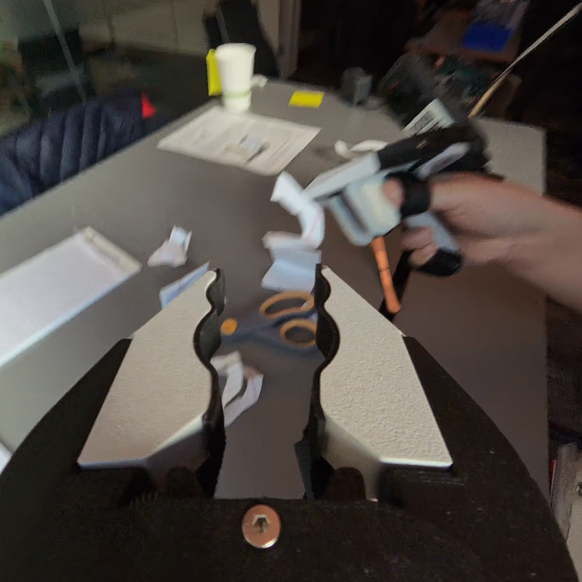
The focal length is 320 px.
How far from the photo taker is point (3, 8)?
1485 millimetres

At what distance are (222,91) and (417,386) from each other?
35.15 inches

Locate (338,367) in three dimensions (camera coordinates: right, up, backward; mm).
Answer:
(12, -20, -84)

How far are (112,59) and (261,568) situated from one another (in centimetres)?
290.2

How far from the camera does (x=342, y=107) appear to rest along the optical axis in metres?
0.84

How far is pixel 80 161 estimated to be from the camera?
0.85 m

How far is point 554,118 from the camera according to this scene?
3.49 metres

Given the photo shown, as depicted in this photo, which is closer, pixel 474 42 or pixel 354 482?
pixel 354 482

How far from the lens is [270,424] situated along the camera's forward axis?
0.990 feet

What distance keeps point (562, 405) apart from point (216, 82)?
179.3cm

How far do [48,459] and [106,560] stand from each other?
0.087ft

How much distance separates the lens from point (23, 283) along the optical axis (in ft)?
1.29

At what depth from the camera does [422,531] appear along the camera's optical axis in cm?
5.0

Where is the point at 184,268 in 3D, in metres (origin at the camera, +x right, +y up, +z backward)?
(-0.148, 0.031, -0.435)

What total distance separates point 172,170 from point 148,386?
615 mm

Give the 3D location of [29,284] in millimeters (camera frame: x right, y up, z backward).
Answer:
(-336, 8, -393)

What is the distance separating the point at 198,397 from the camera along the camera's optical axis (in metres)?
0.07

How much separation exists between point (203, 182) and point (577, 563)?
62.7 cm

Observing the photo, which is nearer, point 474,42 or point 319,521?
point 319,521

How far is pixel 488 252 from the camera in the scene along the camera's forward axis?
279 millimetres
